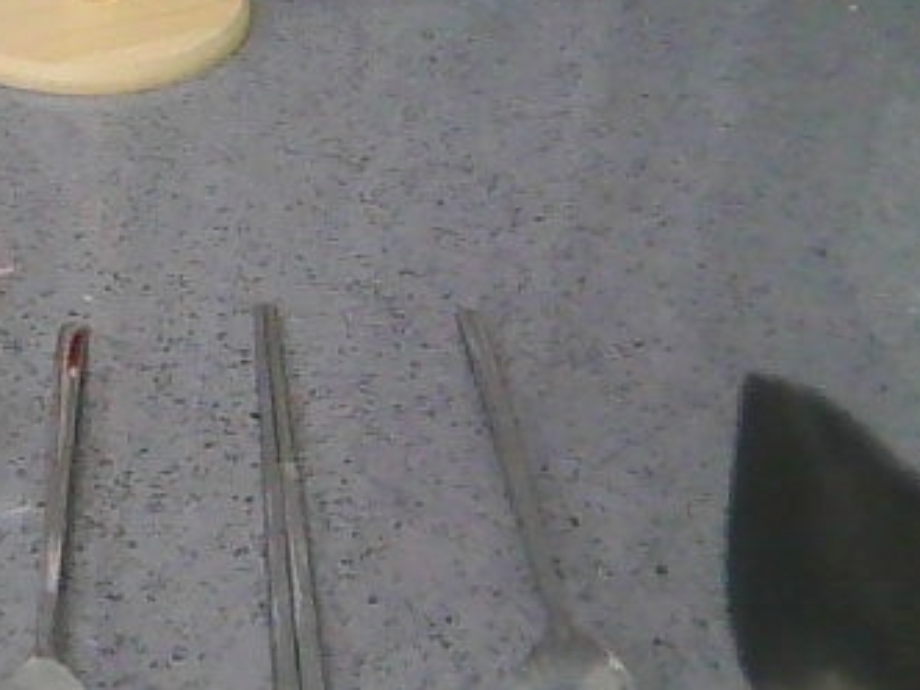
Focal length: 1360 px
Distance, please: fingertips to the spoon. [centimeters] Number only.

28.3

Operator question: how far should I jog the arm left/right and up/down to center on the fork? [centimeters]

6.6 to the left and 17.3 down

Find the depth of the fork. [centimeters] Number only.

36.0

